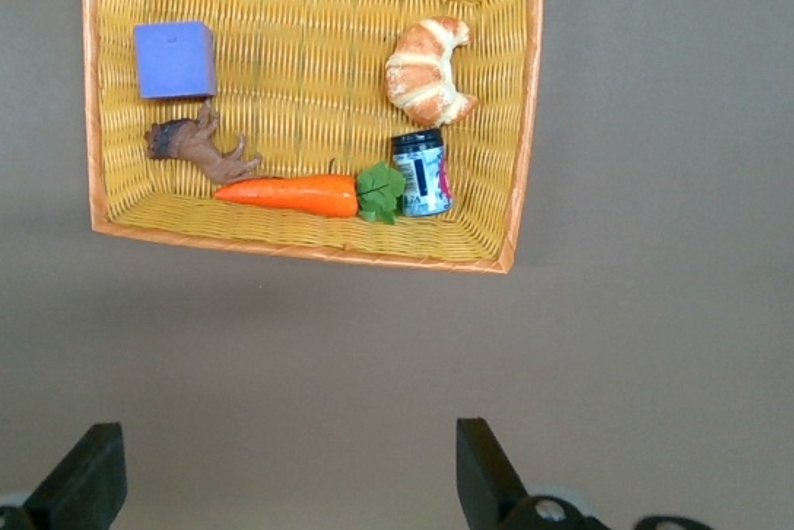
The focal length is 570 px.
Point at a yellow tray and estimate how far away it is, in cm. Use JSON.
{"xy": [526, 91], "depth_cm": 50.0}
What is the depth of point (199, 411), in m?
0.619
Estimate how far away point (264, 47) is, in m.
0.547
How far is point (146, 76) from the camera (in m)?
0.496
